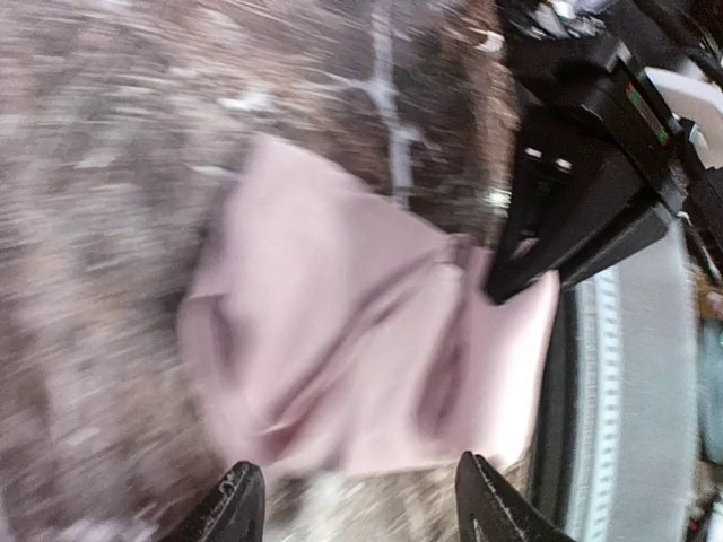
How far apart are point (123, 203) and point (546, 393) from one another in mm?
220

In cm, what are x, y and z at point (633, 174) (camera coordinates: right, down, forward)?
(10.1, -3.5, 11.1)

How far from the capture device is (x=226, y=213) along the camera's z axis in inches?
4.92

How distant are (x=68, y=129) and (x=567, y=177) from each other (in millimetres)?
181

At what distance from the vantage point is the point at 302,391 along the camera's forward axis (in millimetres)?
120

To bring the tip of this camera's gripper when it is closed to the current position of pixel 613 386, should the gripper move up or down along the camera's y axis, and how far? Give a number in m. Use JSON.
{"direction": "down", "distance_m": 0.031}

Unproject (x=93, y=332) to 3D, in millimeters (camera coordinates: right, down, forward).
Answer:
(-76, 18, 95)

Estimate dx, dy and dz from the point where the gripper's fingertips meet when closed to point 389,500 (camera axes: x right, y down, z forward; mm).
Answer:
(12, 34, 39)

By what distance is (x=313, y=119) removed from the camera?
0.153 metres

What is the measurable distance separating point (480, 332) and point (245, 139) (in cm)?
11.5

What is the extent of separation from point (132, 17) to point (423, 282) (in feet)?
0.547

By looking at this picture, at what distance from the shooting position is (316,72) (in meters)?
0.160

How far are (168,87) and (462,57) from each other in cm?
19.5

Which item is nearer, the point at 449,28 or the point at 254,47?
the point at 254,47

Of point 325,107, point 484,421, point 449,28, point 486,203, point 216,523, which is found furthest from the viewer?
point 449,28

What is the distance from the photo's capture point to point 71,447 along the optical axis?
84 millimetres

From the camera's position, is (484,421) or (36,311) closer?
(36,311)

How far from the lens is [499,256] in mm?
152

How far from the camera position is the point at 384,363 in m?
0.138

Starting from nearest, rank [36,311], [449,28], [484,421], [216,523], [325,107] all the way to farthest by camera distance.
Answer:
[216,523] < [36,311] < [484,421] < [325,107] < [449,28]

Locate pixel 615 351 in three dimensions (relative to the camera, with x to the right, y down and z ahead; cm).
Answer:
(20.0, 6.0, 24.4)

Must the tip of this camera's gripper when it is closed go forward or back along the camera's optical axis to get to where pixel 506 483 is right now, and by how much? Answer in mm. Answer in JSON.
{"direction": "back", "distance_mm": 20}

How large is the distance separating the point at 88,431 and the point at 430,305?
0.426ft

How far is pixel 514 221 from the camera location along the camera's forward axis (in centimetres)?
15.5

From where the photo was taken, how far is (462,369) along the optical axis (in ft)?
0.463

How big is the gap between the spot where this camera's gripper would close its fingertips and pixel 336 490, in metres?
0.038

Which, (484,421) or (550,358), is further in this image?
(550,358)
